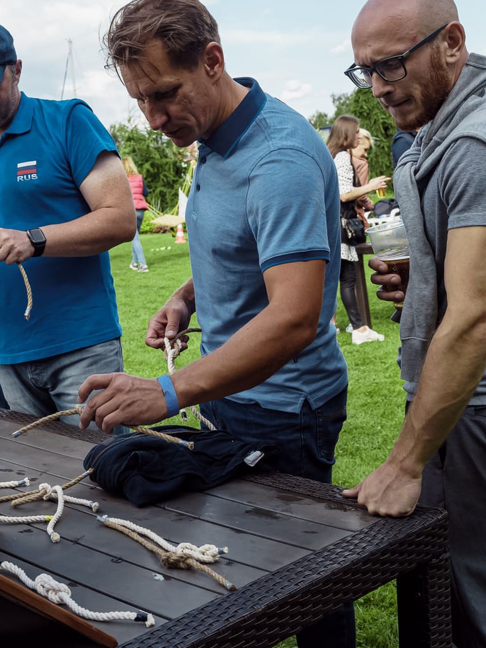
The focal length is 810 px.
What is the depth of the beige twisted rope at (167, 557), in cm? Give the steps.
Edges: (97, 516), (235, 589)
Physical size ~ 28.6 cm
Size in the image = sqrt((235 - 97)**2 + (589 - 516)**2) = 156 px
Distance from the camera = focal length * physical size / size in the image = 810 * 28.6 / 156 = 148.5 cm
